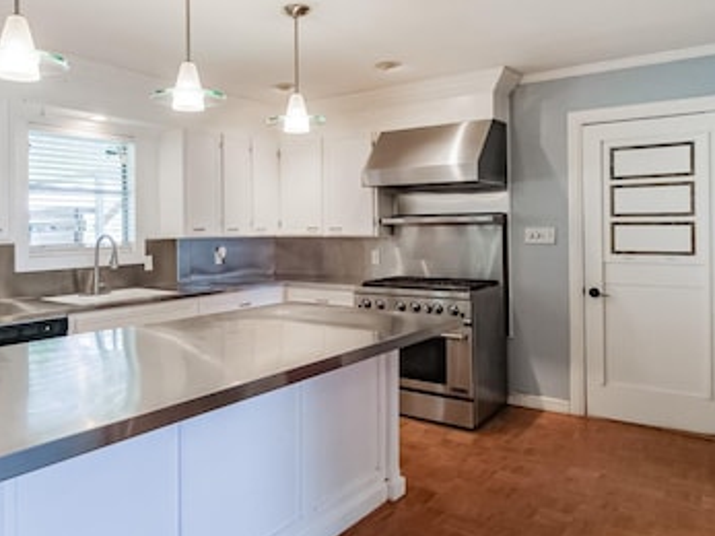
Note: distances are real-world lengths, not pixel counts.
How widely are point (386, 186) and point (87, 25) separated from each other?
2479mm

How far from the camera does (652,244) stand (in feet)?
13.8

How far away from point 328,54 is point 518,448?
2669 millimetres

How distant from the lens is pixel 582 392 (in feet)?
14.7

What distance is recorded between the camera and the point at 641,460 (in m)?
3.75

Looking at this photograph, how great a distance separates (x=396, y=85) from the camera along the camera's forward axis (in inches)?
183

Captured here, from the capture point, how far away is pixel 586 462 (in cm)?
369

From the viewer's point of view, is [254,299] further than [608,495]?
Yes

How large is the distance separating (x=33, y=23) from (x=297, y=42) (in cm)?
140

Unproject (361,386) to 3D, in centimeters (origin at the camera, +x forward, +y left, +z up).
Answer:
(292, -1, -55)

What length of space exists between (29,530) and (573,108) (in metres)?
4.06

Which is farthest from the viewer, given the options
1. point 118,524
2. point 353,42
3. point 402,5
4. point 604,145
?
point 604,145

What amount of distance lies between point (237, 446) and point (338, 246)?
11.1 ft

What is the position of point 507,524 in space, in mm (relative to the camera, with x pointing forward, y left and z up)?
(2926, -658, -1143)

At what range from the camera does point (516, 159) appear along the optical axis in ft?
15.0

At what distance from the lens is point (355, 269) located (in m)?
5.40

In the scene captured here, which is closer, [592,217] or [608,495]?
[608,495]

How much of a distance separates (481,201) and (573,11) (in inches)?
68.7

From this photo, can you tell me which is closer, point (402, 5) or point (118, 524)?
point (118, 524)

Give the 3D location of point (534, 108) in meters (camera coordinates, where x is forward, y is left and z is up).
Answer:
(4.48, -1.25, 1.16)

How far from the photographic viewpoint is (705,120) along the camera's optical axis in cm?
399

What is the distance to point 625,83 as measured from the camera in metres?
4.19

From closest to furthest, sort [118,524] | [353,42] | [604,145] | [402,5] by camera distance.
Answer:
[118,524] → [402,5] → [353,42] → [604,145]
